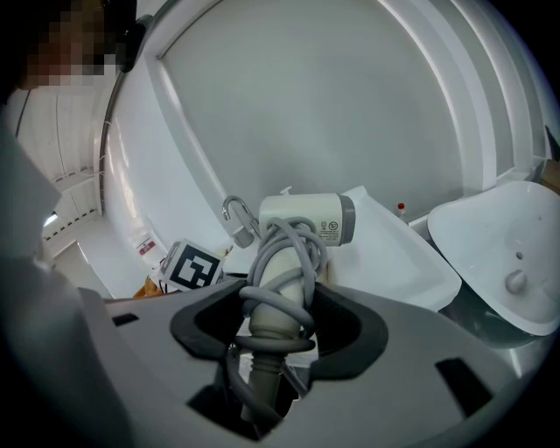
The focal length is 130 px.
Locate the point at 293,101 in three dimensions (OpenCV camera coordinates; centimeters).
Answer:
(6.6, -59.2, 52.7)

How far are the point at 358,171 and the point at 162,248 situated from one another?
188.3cm

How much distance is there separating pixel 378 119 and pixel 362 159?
22.8 centimetres

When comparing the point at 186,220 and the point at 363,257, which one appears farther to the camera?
the point at 186,220

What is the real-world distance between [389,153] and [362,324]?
0.805 meters

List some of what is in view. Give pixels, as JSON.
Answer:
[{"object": "cream plastic hair dryer", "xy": [308, 219]}, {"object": "grey cord", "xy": [279, 262]}]

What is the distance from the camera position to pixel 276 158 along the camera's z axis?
0.676 metres

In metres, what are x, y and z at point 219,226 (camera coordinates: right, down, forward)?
(-0.377, 0.041, 0.773)

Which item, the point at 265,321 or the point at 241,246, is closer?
the point at 265,321

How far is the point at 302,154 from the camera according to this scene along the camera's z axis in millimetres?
636

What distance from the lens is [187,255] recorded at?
14.8cm

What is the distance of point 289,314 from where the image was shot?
6.7 cm

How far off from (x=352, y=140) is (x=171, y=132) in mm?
1028

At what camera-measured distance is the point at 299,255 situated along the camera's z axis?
0.087 metres

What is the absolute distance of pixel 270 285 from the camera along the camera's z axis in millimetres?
78

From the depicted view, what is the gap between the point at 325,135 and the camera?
0.569 m

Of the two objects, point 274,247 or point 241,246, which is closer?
point 274,247

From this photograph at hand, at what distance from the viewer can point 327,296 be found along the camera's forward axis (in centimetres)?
6.6
